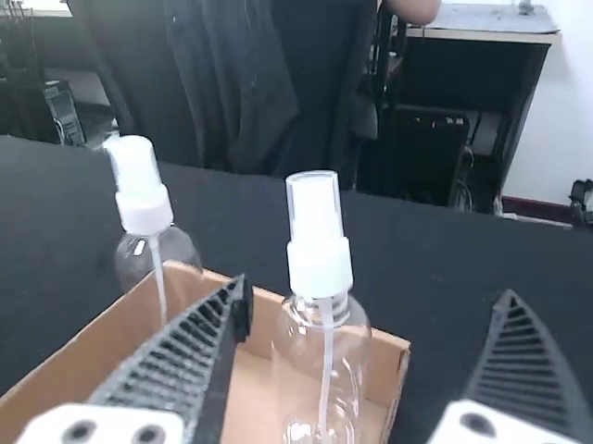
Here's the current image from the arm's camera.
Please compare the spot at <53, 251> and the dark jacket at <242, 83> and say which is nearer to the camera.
the spot at <53, 251>
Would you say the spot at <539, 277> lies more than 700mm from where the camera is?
no
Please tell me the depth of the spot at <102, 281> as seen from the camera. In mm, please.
approximately 352mm
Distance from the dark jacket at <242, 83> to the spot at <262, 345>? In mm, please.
approximately 435mm
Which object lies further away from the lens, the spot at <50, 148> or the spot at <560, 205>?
the spot at <560, 205>
